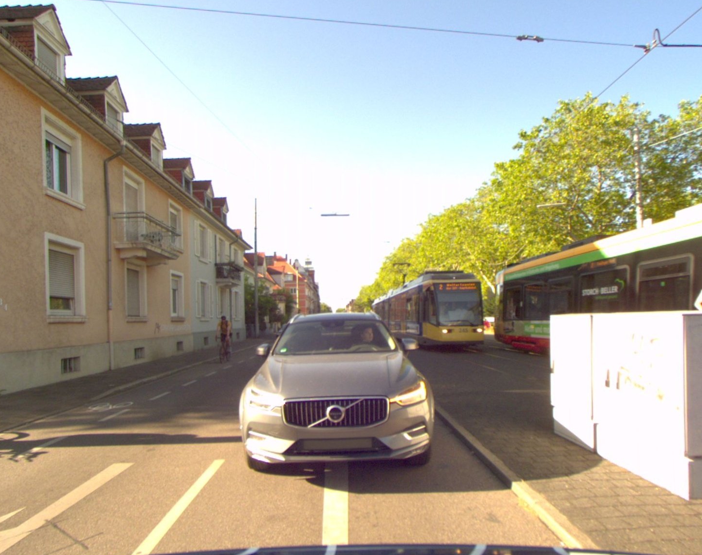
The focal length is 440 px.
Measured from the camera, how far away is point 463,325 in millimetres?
18019

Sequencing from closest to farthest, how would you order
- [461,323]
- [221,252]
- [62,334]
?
[62,334] → [461,323] → [221,252]

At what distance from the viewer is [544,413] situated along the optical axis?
684 centimetres

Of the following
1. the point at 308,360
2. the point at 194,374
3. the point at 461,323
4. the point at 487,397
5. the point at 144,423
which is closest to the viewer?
the point at 308,360

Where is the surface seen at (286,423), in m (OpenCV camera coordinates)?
(-0.58, 1.29, 3.73)

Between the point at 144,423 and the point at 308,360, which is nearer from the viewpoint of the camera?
the point at 308,360

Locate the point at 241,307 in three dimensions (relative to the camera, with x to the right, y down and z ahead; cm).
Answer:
(-839, 234, 3276)

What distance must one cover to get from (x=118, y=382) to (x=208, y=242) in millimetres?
14451

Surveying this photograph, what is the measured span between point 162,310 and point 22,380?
27.7 feet

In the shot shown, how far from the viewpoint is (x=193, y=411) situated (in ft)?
26.7

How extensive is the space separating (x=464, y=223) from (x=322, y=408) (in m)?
40.5

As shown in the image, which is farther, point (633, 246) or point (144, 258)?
point (144, 258)

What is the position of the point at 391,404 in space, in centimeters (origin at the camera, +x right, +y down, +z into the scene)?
(35, 116, 391)

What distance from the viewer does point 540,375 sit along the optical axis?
11.0 metres

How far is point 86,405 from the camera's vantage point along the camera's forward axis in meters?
9.05

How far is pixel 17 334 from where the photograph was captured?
9614mm

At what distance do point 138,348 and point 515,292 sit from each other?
14087 millimetres

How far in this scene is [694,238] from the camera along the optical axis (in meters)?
8.62

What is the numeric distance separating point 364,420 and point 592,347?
2403mm

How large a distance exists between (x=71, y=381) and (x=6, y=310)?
2.92 metres

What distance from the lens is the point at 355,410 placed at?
3711 mm

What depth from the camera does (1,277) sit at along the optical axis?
9.32m

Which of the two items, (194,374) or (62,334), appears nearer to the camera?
(62,334)
